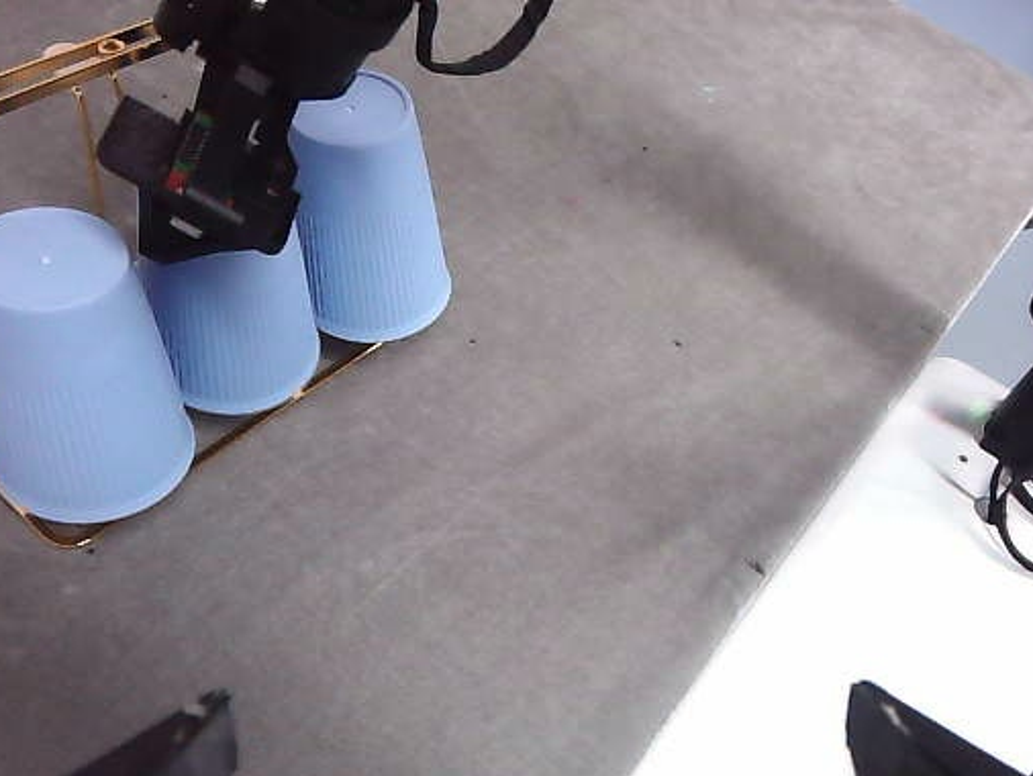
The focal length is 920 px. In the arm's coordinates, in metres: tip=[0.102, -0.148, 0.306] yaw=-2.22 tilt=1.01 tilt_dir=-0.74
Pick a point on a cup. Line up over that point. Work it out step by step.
Cup: at (86, 423)
Spot straight below the gripper: below the image
Gap right in the image ~ -0.151 m
Gap up in the image ~ 0.183 m
Image right, in the arm's axes = (cos(yaw), sin(yaw)) = (cos(-2.22), sin(-2.22)) = (-0.605, -0.797)
Image up, in the arm's axes = (-sin(yaw), cos(yaw)) = (0.797, -0.605)
Move = gap right * image right + gap up * image up = -0.151 * (-0.605, -0.797) + 0.183 * (0.797, -0.605) = (0.237, 0.010) m
Goal = tip + move = (0.102, -0.148) + (0.237, 0.010) = (0.339, -0.138) m
Length of the move = sqrt(0.237**2 + 0.010**2) = 0.237 m
Already lined up (within 0.02 m)? 0.237 >= 0.02, so no
